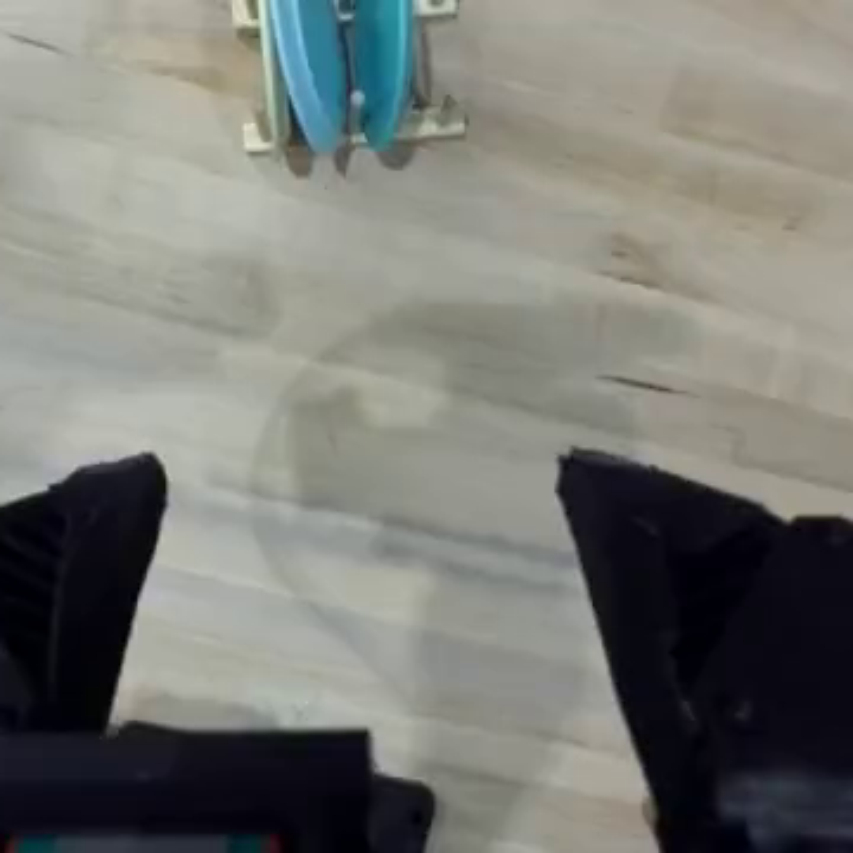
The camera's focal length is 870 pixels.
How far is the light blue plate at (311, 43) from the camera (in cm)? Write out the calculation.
Actual size ≈ 3.0 cm
Opposite edges: (284, 79), (345, 69)
Apparent size = √((345 − 284)² + (79 − 69)²) = 62 px
Distance = focal length × actual size / apparent size = 870 × 3.0 / 62 = 42.1 cm
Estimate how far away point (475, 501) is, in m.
0.529
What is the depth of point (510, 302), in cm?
52.1
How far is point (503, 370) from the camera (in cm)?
52.4
